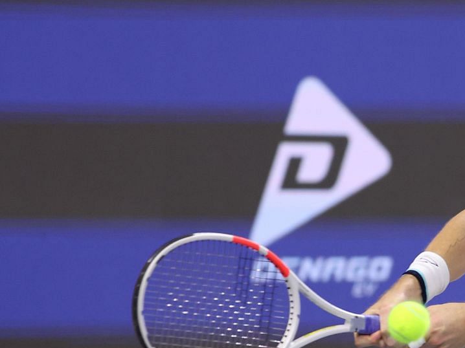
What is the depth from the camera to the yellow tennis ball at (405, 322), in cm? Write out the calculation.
Edge pixels: (415, 301), (415, 347)
Real size parallel to the image plane ≈ 8.7 cm
Size in the image = 347 - 301 = 46 px
Focal length ≈ 3660 px
Distance = focal length · real size / size in the image = 3660 · 8.7 / 46 = 692.2 cm
